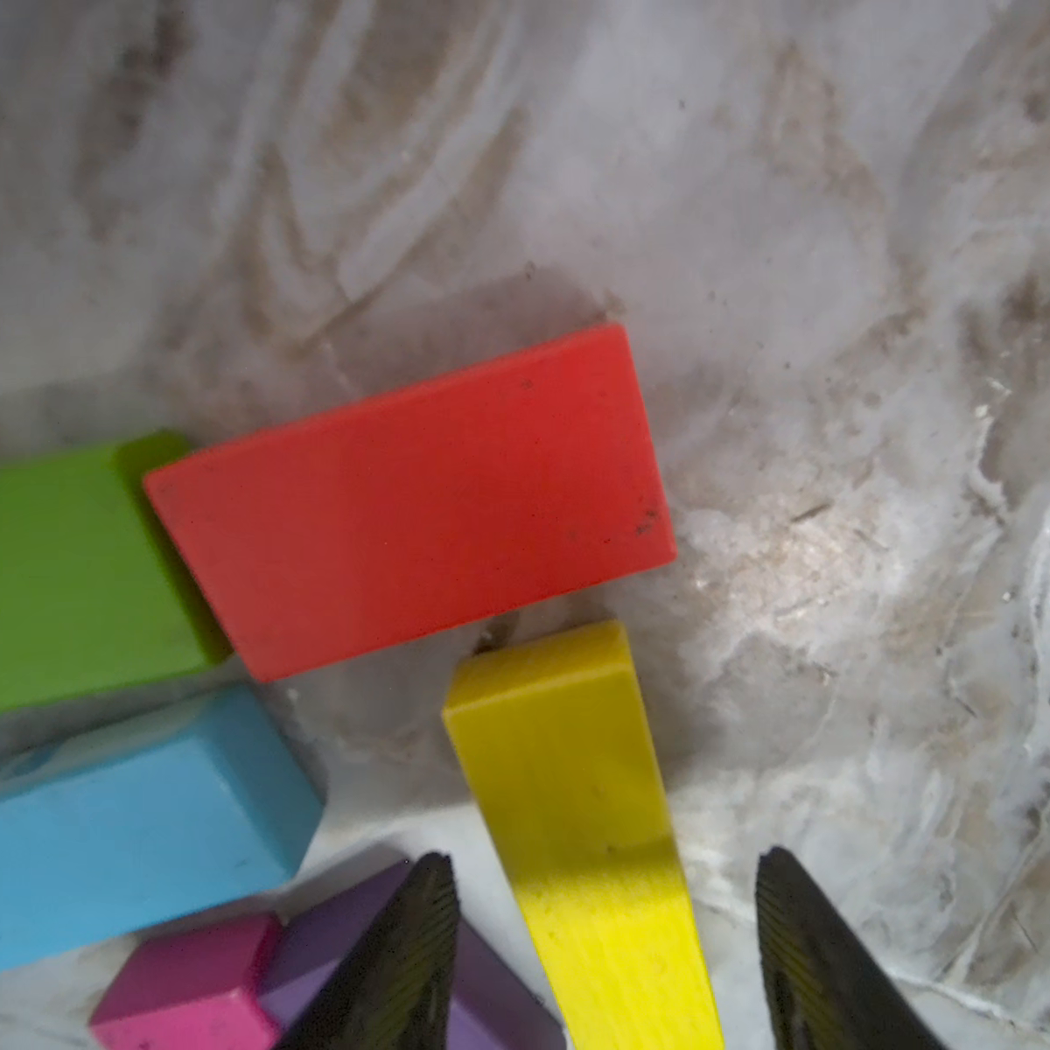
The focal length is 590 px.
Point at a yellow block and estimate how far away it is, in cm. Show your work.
Pixel: (545, 719)
Opposite edges: (506, 873), (672, 832)
Size in the image = √((672 - 506)² + (873 - 832)²) = 171 px
Real size ≈ 2.8 cm
Depth = focal length × real size / size in the image = 590 × 2.8 / 171 = 9.7 cm
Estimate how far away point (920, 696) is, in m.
0.11
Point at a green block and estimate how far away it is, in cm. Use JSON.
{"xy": [3, 588], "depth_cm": 7.4}
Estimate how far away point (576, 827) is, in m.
0.10
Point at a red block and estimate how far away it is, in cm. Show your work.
Pixel: (464, 497)
Opposite edges: (196, 579), (650, 439)
Size in the image = √((650 - 196)² + (579 - 439)²) = 475 px
Real size ≈ 6.0 cm
Depth = focal length × real size / size in the image = 590 × 6.0 / 475 = 7.5 cm
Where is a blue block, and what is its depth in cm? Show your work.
Pixel: (155, 818)
Opposite edges: (7, 760), (65, 950)
Size in the image = √((65 - 7)² + (950 - 760)²) = 199 px
Real size ≈ 3.0 cm
Depth = focal length × real size / size in the image = 590 × 3.0 / 199 = 8.9 cm
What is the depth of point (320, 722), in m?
0.10
